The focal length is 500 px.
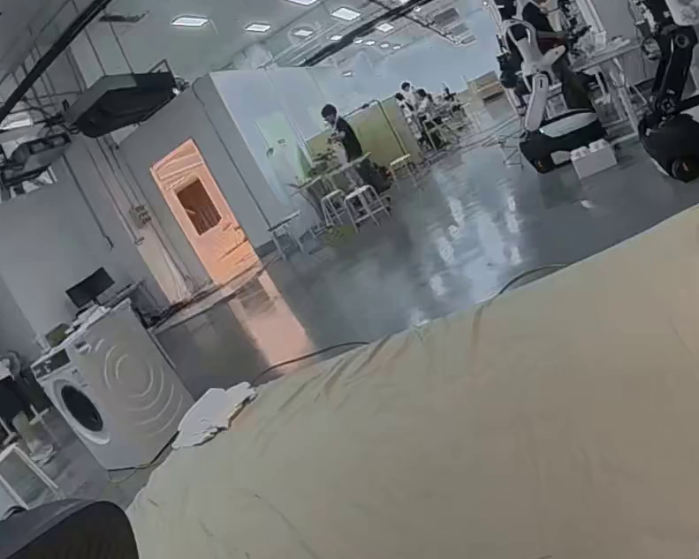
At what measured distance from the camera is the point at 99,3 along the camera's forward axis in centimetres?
437.3

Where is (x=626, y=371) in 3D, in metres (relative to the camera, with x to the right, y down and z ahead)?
(0.419, 0.145, 0.680)

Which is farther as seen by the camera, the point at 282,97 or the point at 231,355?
the point at 282,97

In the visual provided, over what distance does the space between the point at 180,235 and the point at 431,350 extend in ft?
23.620

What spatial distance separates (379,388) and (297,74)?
716.4 cm

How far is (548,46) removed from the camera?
3.605m

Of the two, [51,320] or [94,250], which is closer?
[51,320]

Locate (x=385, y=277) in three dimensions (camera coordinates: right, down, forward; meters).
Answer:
(0.273, -0.013, 3.801)

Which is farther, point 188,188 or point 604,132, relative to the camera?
point 188,188

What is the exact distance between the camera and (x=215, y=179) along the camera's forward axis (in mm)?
7328

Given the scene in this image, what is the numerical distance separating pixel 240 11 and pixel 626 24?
5.558 meters

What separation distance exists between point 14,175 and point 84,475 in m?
5.530

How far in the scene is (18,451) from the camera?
305.2cm

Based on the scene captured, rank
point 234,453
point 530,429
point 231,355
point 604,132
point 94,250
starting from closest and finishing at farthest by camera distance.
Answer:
point 530,429 → point 234,453 → point 604,132 → point 231,355 → point 94,250

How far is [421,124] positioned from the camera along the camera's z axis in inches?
264.85

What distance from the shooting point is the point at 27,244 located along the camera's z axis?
21.460 ft

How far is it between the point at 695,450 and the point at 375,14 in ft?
24.981

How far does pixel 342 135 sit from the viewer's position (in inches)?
269.35

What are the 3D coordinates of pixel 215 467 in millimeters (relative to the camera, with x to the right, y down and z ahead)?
(-336, 455, 1153)

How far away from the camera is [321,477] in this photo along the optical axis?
883 millimetres

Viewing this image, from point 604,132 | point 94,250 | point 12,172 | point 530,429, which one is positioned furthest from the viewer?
point 94,250

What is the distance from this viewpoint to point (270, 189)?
7.104 metres

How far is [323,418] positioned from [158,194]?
23.969 feet
